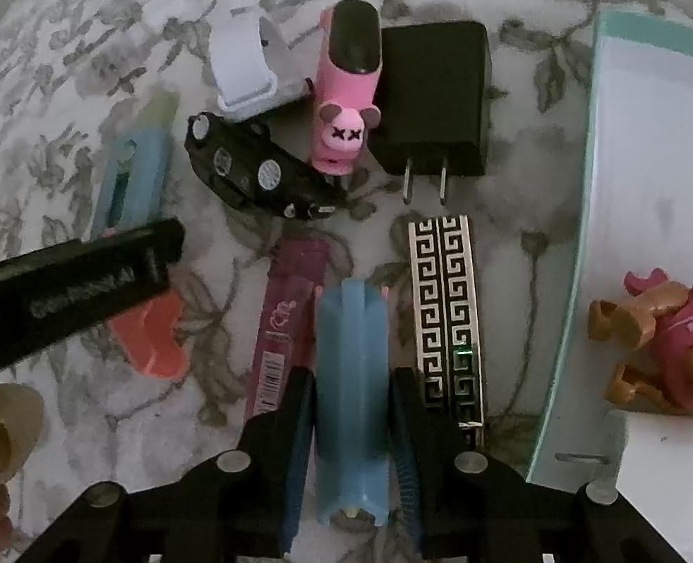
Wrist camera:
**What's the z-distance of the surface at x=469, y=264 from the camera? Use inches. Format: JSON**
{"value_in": 5.0}

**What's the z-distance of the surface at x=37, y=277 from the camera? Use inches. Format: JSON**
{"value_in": 3.2}

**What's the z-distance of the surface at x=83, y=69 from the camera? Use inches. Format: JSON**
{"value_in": 9.8}

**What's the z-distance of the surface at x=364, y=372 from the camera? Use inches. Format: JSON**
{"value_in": 4.4}

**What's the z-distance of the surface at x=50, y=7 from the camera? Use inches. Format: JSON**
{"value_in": 14.3}

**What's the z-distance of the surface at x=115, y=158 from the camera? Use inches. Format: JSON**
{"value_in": 7.7}

